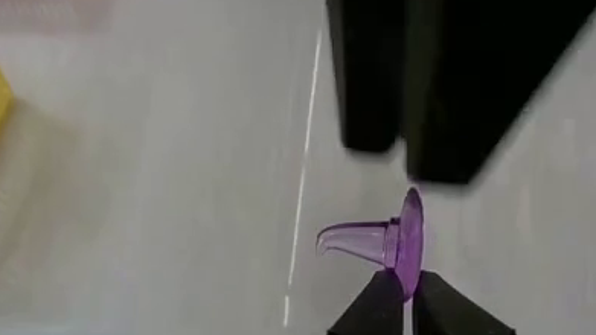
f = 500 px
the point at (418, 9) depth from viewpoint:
2.8 inches.
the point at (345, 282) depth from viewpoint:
9.8 inches.
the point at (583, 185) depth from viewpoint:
10.1 inches.
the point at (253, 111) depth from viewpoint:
12.2 inches.
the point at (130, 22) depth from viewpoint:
14.2 inches.
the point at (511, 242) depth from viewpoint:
9.7 inches.
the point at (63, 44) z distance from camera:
14.0 inches.
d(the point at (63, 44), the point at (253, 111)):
5.7 inches.
